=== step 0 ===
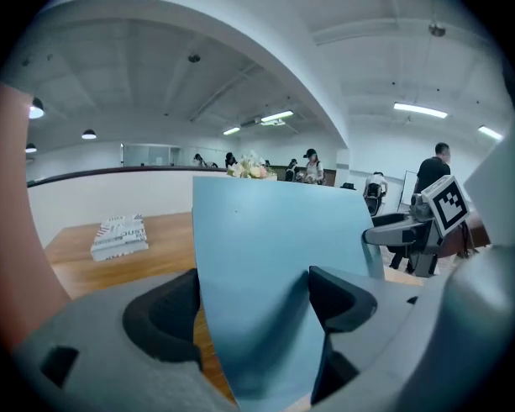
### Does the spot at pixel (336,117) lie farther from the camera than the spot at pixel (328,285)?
Yes.

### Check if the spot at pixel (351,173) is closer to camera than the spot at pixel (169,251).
No.

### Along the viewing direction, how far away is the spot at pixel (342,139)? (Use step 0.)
Estimated at 270.1 centimetres.

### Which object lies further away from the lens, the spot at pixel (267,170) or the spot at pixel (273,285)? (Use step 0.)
My answer is the spot at pixel (267,170).

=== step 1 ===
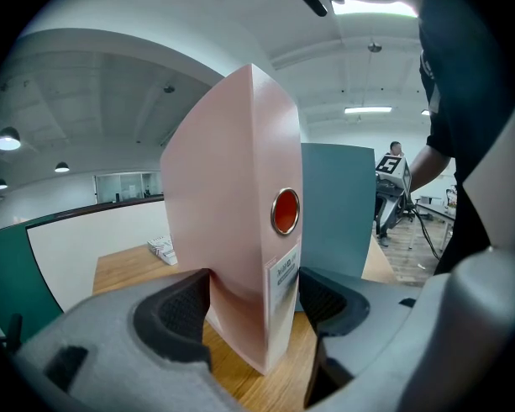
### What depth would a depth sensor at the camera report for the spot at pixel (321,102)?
The depth is 274.9 centimetres.

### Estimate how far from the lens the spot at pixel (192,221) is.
It's about 9.1 centimetres away.

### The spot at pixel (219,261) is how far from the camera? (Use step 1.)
7.3 centimetres.

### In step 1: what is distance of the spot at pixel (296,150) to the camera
Looks like 7.0 centimetres.

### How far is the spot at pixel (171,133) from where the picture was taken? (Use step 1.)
Approximately 391.5 centimetres.

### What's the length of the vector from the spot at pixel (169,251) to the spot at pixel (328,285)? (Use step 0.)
Close to 39.4 centimetres.

